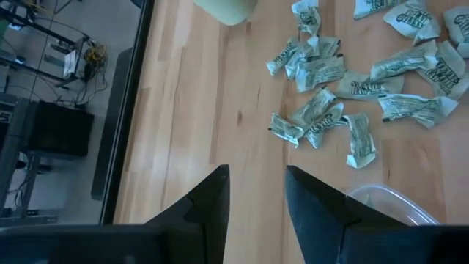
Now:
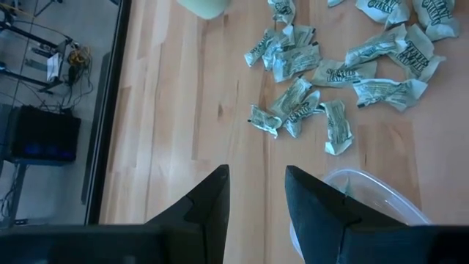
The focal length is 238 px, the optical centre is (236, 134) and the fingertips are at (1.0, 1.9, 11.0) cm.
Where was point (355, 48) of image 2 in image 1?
[382, 62]
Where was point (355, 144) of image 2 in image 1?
[379, 158]
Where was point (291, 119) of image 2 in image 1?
[313, 130]
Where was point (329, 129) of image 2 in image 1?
[352, 142]
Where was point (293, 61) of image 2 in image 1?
[317, 71]
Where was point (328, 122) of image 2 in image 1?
[351, 135]
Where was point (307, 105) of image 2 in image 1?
[330, 117]
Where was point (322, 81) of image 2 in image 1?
[346, 93]
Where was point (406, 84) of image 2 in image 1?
[435, 101]
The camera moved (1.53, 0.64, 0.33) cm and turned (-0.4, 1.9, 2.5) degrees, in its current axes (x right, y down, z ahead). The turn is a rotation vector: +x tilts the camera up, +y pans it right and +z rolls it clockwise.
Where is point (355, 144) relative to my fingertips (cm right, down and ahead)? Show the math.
Same point in image 1: (379, 158)
Lens distortion: small
Corrected for the turn = (379, 158) rotated by (0.4, -1.9, -2.5) degrees = (369, 150)
Shift in x = 369 − 355 = 14 px
Pixels from centre = 369 − 236 = 133 px
Depth = (focal length × move right − pixels from centre × move ahead) / shift = (238 × 1.53 − 133 × 0.33) / 14 = (364.14 − 43.89) / 14 = 320.25 / 14 = 22.9 cm
Right of the camera = (x − centre x) × depth / focal length = (355 − 236) × 22.9 / 238 = 11.4 cm
Down from the camera = (y − centre y) × depth / focal length = (144 − 134) × 22.9 / 238 = 1.0 cm
Offset = (right, down, depth) − fingertips = (11.4, 1.0, 22.9) − (1.0, 1.9, 11.0) = (10.4, -0.9, 11.9) cm
If I closed now, would that point be between the fingertips? no
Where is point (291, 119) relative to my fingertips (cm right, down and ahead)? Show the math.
Same point in image 1: (313, 130)
Lens distortion: small
Corrected for the turn = (313, 130) rotated by (0.4, -1.9, -2.5) degrees = (304, 125)
Shift in x = 304 − 291 = 13 px
Pixels from centre = 304 − 236 = 68 px
Depth = (focal length × move right − pixels from centre × move ahead) / shift = (238 × 1.53 − 68 × 0.33) / 13 = (364.14 − 22.44) / 13 = 341.7 / 13 = 26.3 cm
Right of the camera = (x − centre x) × depth / focal length = (291 − 236) × 26.3 / 238 = 6.1 cm
Down from the camera = (y − centre y) × depth / focal length = (119 − 134) × 26.3 / 238 = -1.7 cm
Offset = (right, down, depth) − fingertips = (6.1, -1.7, 26.3) − (1.0, 1.9, 11.0) = (5.1, -3.6, 15.3) cm
If I closed now, would that point be between the fingertips? no
